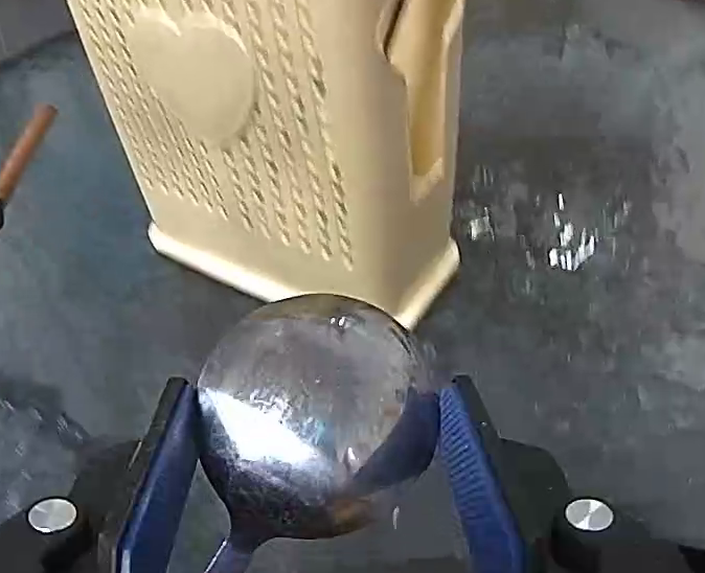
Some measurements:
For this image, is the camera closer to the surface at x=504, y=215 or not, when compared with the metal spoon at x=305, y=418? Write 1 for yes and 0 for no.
0
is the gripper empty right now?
No, it has a shiny rounded metal object between its jaws.
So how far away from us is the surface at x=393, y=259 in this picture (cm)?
22.0 cm
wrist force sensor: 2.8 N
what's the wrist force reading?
2.8 N
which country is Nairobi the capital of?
Kenya
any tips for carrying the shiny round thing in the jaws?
Grip firmly, smooth metal may slip
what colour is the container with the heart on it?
Cream / pale yellow
